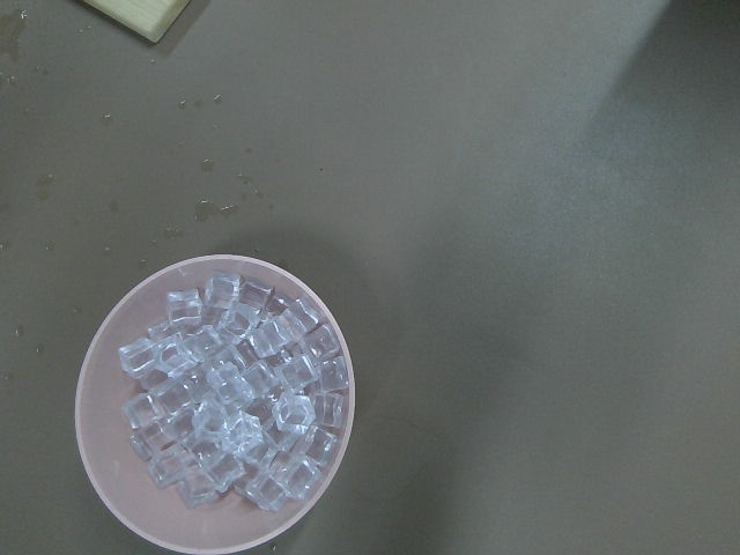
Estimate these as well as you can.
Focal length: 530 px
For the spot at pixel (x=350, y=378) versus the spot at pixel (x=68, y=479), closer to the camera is the spot at pixel (x=350, y=378).
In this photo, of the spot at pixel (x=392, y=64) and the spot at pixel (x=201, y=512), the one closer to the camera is the spot at pixel (x=201, y=512).
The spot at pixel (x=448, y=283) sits 18 inches from the camera.
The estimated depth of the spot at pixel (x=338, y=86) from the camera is 20 inches.
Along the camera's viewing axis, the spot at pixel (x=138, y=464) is 16 inches out.
